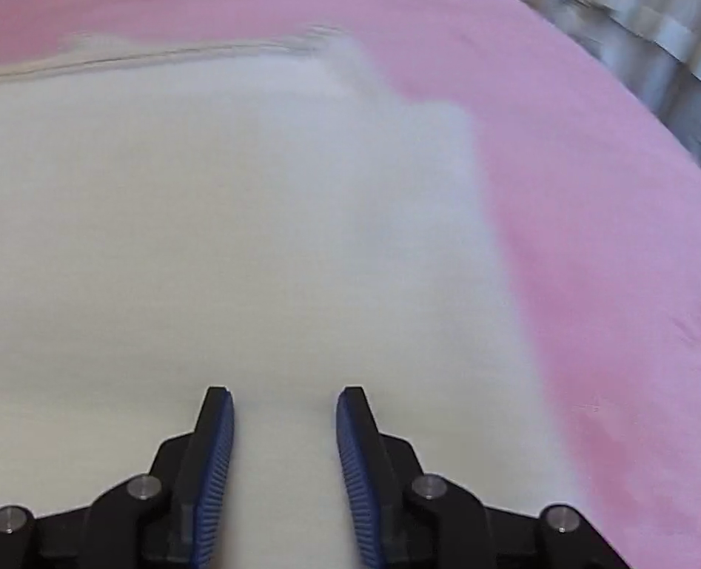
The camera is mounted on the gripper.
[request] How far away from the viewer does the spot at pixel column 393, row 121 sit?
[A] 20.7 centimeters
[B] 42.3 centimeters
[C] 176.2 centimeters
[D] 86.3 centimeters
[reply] A
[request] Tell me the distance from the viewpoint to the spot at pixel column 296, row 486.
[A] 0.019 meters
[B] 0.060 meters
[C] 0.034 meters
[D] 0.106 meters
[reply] D
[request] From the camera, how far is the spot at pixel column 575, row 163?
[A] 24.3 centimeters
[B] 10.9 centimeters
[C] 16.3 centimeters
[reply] A
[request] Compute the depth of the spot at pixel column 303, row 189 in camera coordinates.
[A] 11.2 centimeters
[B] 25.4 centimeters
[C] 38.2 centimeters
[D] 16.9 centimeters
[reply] D
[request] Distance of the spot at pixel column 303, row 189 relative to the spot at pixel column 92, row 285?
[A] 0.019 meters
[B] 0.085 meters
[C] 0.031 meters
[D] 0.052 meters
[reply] B
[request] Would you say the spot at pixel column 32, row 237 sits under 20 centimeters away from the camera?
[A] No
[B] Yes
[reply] B
